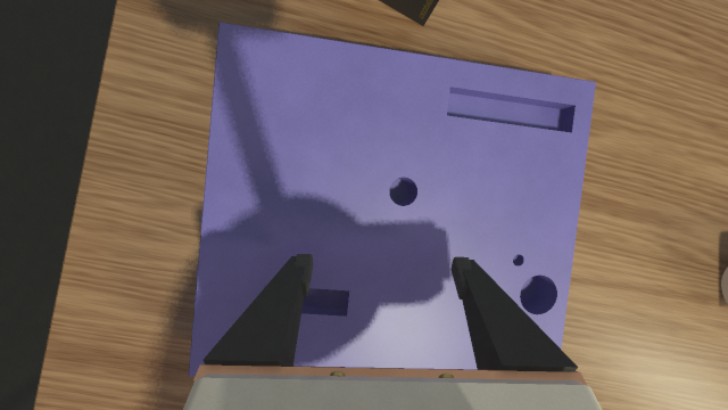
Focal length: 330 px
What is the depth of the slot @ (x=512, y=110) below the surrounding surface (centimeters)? 1.0
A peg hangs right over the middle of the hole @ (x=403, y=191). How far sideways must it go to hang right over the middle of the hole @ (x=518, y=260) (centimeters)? 7.8
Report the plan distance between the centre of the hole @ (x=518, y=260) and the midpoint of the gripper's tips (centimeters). 8.2
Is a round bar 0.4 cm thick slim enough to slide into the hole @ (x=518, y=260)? yes
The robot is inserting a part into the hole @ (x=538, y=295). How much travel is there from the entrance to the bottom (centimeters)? 1.9
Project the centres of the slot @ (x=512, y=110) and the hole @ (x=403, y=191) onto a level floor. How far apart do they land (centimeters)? 7.7
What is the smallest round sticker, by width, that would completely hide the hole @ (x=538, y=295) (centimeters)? 2.3
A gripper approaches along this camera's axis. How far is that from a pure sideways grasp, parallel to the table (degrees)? 83
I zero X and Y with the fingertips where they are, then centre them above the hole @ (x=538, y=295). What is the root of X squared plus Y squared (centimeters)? 9.9
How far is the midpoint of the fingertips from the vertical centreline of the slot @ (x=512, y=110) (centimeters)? 11.1
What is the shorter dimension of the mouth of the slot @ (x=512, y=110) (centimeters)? 1.6
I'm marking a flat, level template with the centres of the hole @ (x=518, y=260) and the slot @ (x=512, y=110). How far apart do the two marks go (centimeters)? 8.5
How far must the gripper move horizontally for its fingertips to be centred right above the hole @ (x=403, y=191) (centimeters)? 3.7
